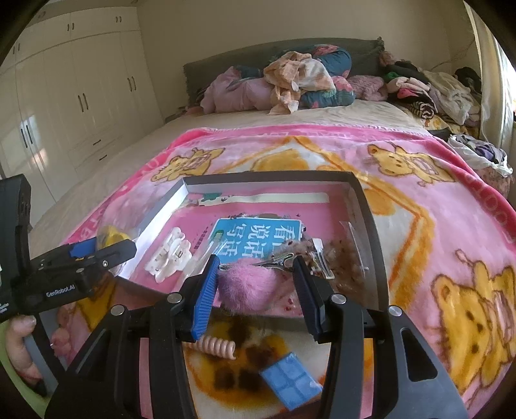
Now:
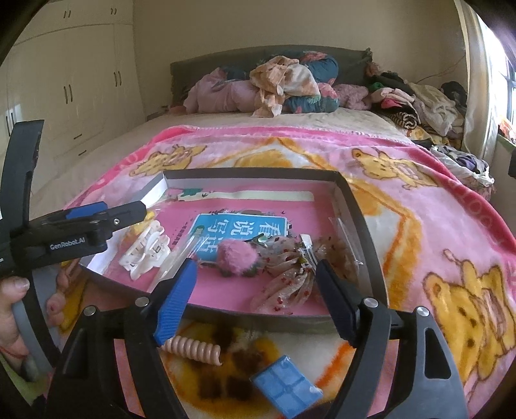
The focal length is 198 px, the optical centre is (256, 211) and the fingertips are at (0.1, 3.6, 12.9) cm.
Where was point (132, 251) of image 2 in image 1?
[156, 257]
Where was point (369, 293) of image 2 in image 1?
[372, 295]
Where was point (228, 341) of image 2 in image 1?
[242, 337]
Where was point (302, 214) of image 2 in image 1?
[316, 216]
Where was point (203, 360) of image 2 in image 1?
[219, 354]
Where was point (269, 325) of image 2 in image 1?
[280, 324]
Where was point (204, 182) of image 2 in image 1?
[222, 186]
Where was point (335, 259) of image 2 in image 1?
[344, 263]
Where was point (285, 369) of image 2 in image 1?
[289, 364]
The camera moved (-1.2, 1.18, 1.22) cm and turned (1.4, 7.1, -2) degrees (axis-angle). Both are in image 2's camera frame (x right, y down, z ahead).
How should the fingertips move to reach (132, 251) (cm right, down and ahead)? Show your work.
Match in image 1: (156, 257)
Lens distortion: too large to triangulate
Depth: about 18.1 cm
Right of the camera: about -13.5 cm
Down from the camera: about 4.3 cm
Offset = (right, down, depth) - fingertips = (-13.5, 4.3, 18.1) - (0.1, 3.6, 12.9) = (-13.6, 0.7, 5.2) cm
Would the fingertips close on that exact spot? no
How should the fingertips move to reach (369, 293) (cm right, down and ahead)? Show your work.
Match in image 1: (372, 295)
Lens distortion: too large to triangulate
Depth: about 13.3 cm
Right of the camera: about 9.2 cm
Down from the camera: about 6.8 cm
Offset = (right, down, depth) - fingertips = (9.2, 6.8, 13.3) - (0.1, 3.6, 12.9) = (9.1, 3.2, 0.4) cm
Would the fingertips close on that exact spot? no
